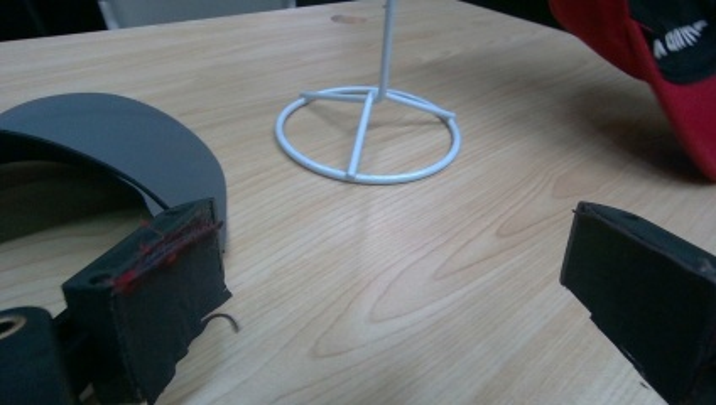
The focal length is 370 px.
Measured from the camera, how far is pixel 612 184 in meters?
0.244

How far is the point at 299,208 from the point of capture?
0.686 feet

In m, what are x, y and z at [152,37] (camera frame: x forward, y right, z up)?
(0.416, -0.235, 0.189)

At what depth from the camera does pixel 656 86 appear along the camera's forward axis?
0.237 metres

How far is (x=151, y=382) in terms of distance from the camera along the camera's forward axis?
0.063m

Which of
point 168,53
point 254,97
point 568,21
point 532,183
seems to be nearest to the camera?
point 532,183

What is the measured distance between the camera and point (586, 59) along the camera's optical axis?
44.0 cm

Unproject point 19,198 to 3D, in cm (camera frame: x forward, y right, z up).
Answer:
(20.4, -19.0, 0.3)

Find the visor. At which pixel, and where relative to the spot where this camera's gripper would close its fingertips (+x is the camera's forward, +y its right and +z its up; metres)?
(102, 144), offset (0.045, -0.121, 0.033)

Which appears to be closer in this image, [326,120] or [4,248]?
[4,248]

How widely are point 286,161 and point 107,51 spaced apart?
0.284m

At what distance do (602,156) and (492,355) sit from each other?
201mm

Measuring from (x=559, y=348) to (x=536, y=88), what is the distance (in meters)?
0.288

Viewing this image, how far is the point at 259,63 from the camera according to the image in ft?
1.222

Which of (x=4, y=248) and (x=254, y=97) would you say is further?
(x=254, y=97)

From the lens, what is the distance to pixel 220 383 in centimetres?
13.4

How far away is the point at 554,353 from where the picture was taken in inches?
5.90

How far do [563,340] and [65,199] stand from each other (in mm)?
265
